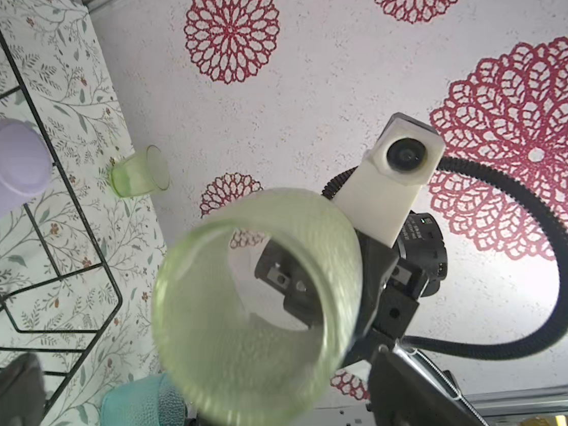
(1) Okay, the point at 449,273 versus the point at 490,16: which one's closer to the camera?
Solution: point at 490,16
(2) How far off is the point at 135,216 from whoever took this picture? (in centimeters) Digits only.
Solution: 64.4
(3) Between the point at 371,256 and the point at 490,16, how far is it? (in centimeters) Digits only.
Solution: 66.2
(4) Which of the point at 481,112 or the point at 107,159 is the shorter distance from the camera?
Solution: point at 107,159
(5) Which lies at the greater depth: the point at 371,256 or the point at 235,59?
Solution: point at 235,59
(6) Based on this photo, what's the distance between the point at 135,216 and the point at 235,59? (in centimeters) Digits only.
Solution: 37.9
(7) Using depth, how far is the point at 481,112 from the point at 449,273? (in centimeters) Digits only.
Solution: 30.7
